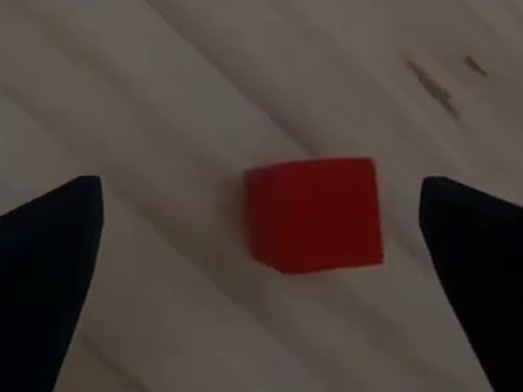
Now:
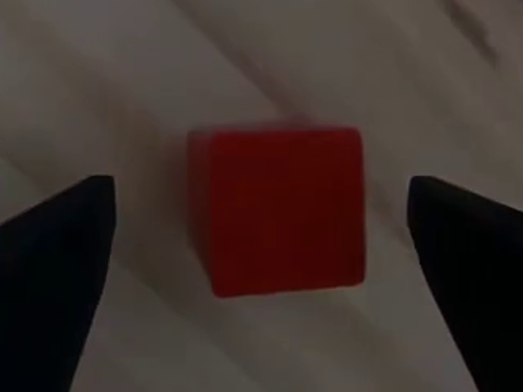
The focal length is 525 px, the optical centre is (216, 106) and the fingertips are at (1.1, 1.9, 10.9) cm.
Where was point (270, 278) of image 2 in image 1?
[319, 258]
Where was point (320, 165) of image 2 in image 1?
[346, 184]
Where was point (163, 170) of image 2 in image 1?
[225, 197]
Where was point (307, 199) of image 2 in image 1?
[343, 203]
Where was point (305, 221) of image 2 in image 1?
[341, 219]
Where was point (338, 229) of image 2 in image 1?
[363, 225]
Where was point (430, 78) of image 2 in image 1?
[412, 128]
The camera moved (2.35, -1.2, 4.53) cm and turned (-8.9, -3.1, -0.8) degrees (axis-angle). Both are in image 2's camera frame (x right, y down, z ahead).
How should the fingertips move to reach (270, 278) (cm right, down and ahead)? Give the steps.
Same point in image 1: (319, 258)
Lens distortion: small
Without the rotation = (319, 258) rotated by (8.9, 3.1, 0.8) degrees = (344, 176)
Parallax in y = 176 - 278 = -102 px
Pixels from centre = 176 - 106 = 70 px
Depth = (focal length · move down - pixels from centre · move ahead) / parallax = (525 · (-1.2) - 70 · 4.53) / (-102) = (-630 - 317.1) / (-102) = -947.1 / (-102) = 9.3 cm
Right of the camera = (x - centre x) · depth / focal length = (270 - 216) · 9.3 / 525 = 1.0 cm
Down from the camera = (y - centre y) · depth / focal length = (278 - 106) · 9.3 / 525 = 3.0 cm
From the fingertips = (right, down, depth) - fingertips = (1.0, 3.0, 9.3) - (1.1, 1.9, 10.9) = (-0.1, 1.1, -1.6) cm
Between the fingers? yes
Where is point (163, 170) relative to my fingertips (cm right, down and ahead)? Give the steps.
Same point in image 1: (225, 197)
Lens distortion: small
Without the rotation = (225, 197) rotated by (8.9, 3.1, 0.8) degrees = (252, 115)
Parallax in x = 252 - 163 = 89 px
Pixels from centre = 252 - 216 = 36 px
Depth = (focal length · move right - pixels from centre · move ahead) / parallax = (525 · 2.35 - 36 · 4.53) / 89 = (1233.75 - 163.08) / 89 = 1070.67 / 89 = 12.0 cm
Right of the camera = (x - centre x) · depth / focal length = (163 - 216) · 12.0 / 525 = -1.2 cm
Down from the camera = (y - centre y) · depth / focal length = (170 - 106) · 12.0 / 525 = 1.5 cm
From the fingertips = (right, down, depth) - fingertips = (-1.2, 1.5, 12.0) - (1.1, 1.9, 10.9) = (-2.3, -0.4, 1.1) cm
Between the fingers? maybe
